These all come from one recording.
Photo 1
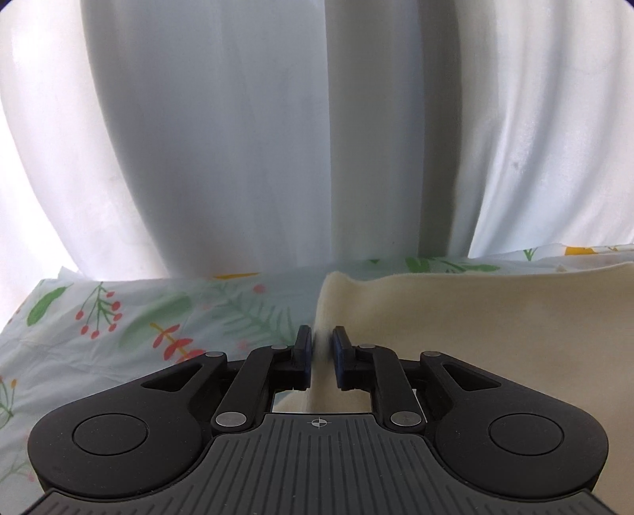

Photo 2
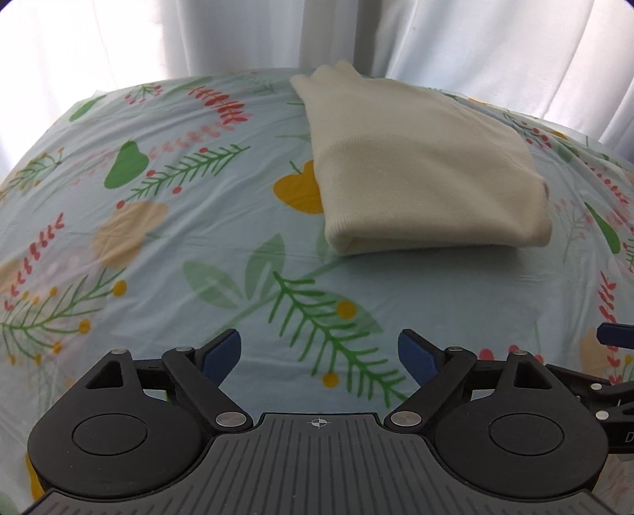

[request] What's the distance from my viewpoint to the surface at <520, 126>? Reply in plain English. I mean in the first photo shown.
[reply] The distance from the camera to the surface at <520, 126> is 204 millimeters.
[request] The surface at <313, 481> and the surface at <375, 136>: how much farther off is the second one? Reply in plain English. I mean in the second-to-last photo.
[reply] The range offset of the surface at <375, 136> beyond the surface at <313, 481> is 169 millimeters.
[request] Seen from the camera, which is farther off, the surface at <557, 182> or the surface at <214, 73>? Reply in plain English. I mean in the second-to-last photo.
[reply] Between the surface at <557, 182> and the surface at <214, 73>, the greater distance from the camera belongs to the surface at <557, 182>.
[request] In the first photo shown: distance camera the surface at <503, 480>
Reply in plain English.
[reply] From where the picture was taken, the surface at <503, 480> is about 36 millimeters away.
